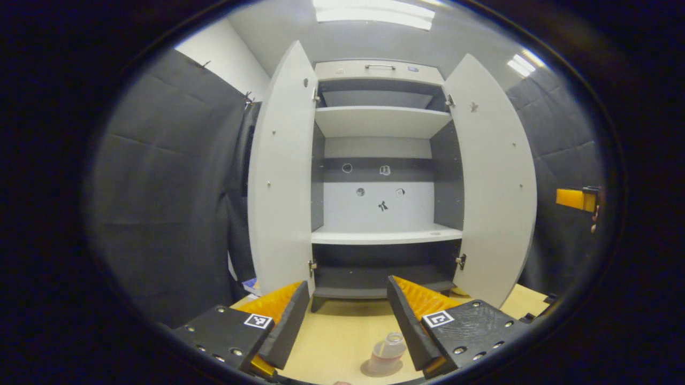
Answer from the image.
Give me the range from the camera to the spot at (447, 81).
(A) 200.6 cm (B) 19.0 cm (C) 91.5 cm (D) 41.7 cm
(D) 41.7 cm
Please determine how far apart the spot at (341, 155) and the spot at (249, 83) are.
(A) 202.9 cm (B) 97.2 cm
(A) 202.9 cm
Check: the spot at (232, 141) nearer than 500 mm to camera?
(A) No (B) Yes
(A) No
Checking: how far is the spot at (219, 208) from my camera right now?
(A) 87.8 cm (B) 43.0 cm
(A) 87.8 cm
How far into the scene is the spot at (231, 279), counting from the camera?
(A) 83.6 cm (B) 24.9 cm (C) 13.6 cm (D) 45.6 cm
(A) 83.6 cm
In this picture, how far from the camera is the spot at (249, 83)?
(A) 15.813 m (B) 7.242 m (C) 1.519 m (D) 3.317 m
(C) 1.519 m
